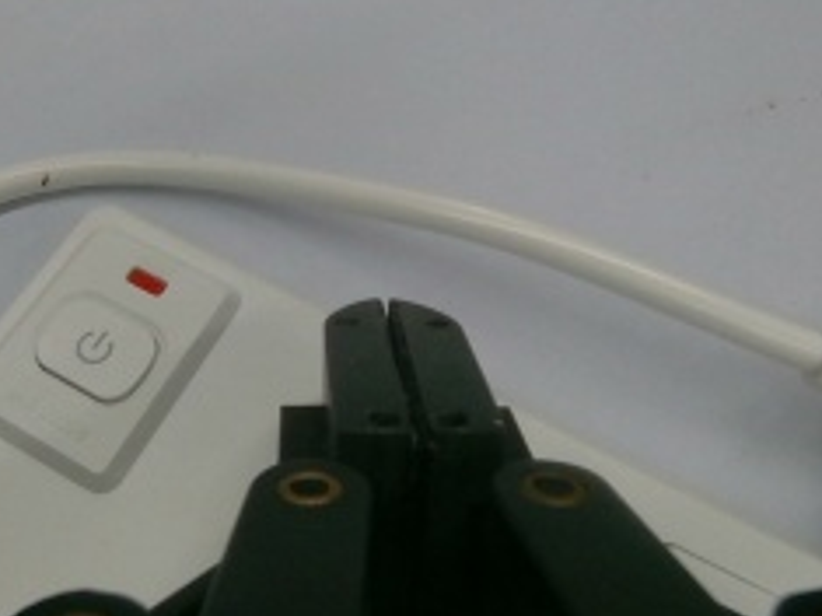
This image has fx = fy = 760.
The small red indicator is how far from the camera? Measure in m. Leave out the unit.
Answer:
0.125
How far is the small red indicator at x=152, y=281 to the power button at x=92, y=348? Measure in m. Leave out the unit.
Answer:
0.015
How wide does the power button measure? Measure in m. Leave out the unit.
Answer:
0.018
